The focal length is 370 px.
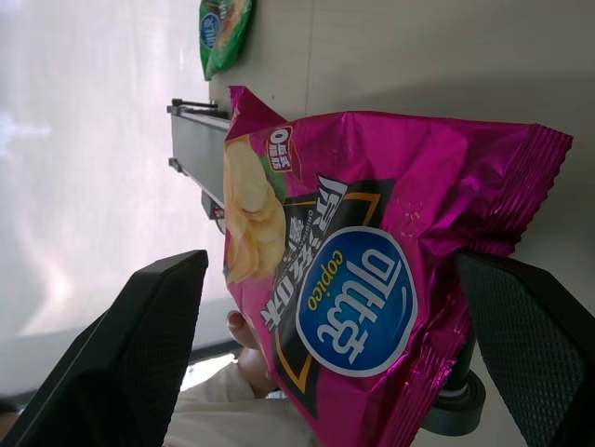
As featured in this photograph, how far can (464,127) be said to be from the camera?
9.1 cm

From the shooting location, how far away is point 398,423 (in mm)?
100

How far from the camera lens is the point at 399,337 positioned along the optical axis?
0.101m

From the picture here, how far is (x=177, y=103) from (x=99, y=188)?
0.349 metres

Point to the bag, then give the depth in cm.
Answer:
[373, 279], 11.0 cm

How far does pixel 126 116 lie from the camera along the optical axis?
0.858m

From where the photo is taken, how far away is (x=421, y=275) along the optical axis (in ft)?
0.320

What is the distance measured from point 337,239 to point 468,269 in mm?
46

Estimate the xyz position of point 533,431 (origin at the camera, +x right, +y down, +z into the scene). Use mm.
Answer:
(45, 39, 69)

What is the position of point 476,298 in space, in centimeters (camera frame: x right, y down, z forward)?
(4.3, 1.7, 8.7)

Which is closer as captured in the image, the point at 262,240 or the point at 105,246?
the point at 262,240

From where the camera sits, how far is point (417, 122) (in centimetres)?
10.2

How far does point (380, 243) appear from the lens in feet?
0.360

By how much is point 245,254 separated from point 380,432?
0.124 meters

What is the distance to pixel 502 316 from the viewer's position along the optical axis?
78mm

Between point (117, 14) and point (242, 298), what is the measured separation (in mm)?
843

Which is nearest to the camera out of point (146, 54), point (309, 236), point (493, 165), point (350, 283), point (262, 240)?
point (493, 165)

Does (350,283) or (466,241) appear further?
(350,283)
